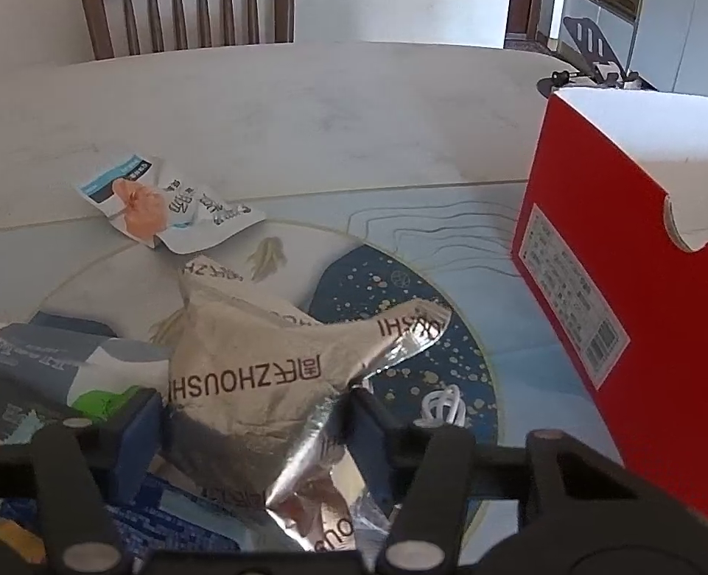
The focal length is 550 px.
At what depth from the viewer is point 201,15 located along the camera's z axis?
1.060m

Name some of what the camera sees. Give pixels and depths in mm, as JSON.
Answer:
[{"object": "open box", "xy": [695, 328], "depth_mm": 182}, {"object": "crumpled snack bag", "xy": [268, 394], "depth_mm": 131}]

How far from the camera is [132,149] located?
0.390 m

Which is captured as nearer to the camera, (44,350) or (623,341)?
(44,350)

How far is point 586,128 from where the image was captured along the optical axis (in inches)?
9.16

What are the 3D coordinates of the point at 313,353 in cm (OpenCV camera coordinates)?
(-1.0, 1.6, 13.6)

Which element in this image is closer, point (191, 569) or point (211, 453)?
point (191, 569)

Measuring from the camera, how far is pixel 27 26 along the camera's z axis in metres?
0.967

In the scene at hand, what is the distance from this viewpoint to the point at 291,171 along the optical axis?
37.7cm

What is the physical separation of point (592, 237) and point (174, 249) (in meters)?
0.215

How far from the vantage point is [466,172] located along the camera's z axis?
0.392 m

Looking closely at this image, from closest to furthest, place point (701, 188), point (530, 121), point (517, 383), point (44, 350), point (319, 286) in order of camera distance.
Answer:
point (44, 350) → point (517, 383) → point (319, 286) → point (701, 188) → point (530, 121)

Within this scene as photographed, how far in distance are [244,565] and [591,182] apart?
23.4cm

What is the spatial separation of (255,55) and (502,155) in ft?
0.934

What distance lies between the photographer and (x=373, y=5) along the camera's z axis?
1.160 m

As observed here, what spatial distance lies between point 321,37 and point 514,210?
993 mm

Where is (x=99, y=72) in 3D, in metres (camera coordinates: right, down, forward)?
(-0.262, -0.229, 0.502)

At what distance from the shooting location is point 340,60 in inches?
21.01
